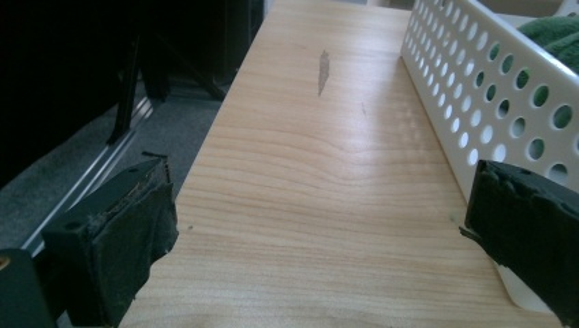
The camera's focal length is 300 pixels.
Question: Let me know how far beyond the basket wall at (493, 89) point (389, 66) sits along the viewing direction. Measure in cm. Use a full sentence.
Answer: Seen from the camera, point (389, 66) lies further off than the basket wall at (493, 89) by about 14.0 centimeters.

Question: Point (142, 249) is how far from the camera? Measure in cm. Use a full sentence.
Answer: The distance from the camera to point (142, 249) is 7.3 centimeters.

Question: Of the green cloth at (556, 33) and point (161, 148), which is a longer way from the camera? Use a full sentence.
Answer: In this photo, of the green cloth at (556, 33) and point (161, 148), the more distant one is point (161, 148).

